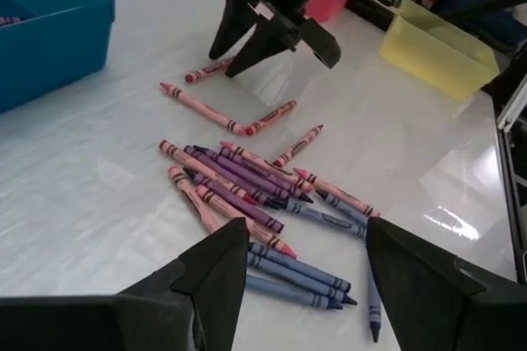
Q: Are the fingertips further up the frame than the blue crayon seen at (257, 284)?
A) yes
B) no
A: A
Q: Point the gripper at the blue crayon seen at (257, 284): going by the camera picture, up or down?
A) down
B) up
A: A
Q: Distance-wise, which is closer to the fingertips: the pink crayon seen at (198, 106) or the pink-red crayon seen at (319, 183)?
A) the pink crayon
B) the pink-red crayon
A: B
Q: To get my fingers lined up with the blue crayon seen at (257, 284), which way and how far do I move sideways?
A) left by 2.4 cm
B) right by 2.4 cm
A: A
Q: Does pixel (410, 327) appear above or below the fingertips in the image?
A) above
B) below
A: B
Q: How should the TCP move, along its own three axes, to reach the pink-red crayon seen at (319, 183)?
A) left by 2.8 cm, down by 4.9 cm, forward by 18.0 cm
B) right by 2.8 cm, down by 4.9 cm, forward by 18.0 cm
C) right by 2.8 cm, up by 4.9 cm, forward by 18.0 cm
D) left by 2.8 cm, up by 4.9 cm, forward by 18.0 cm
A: B
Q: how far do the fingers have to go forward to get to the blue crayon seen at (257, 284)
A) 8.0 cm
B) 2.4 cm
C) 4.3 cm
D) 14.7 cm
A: A
